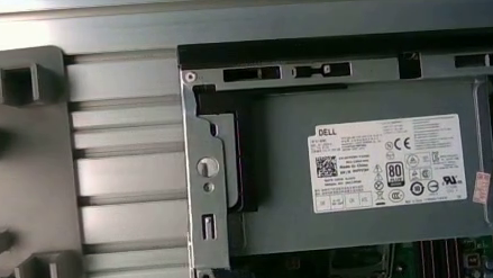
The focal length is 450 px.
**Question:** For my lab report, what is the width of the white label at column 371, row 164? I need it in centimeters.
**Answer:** 4.1 cm

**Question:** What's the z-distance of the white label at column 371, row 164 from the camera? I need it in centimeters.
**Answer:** 21.8 cm

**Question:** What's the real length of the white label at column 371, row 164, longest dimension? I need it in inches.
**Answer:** 3.0 in

